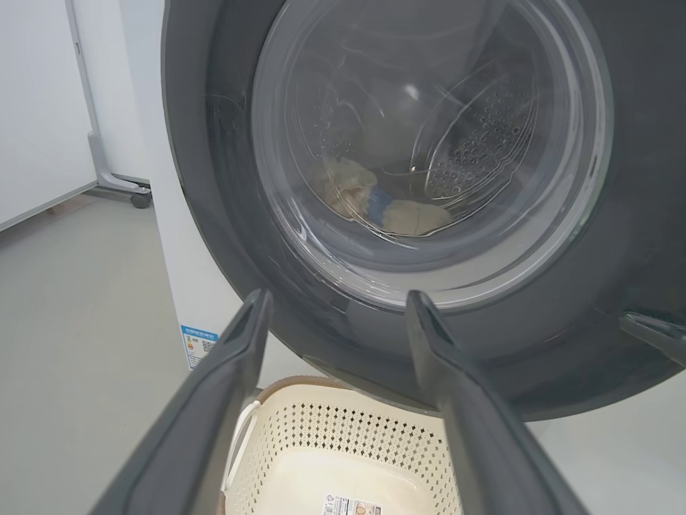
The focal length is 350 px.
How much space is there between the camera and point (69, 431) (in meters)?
0.544

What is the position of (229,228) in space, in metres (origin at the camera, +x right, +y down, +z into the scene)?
(-0.129, -0.032, 0.393)

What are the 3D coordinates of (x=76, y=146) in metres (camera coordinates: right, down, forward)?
(-0.874, -0.364, 1.096)

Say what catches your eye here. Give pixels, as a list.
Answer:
- clothes [413, 215]

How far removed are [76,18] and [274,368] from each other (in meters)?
1.176

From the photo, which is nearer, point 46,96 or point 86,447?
point 86,447

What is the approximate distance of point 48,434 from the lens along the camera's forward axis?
1.757 ft

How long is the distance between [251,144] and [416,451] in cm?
47.2

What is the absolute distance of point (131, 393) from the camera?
0.609 metres

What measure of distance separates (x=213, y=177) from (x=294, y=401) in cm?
33.0

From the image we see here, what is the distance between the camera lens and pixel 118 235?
3.435ft

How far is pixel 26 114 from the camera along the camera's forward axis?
3.036 feet

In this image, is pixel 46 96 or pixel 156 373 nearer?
pixel 156 373

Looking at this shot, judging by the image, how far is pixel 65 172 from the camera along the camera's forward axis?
108.7 centimetres

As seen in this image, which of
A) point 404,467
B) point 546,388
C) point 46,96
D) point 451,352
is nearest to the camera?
point 451,352

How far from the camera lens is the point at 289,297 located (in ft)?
1.335

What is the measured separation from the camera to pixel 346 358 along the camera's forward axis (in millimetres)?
383

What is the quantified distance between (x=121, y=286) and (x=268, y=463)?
60.6cm
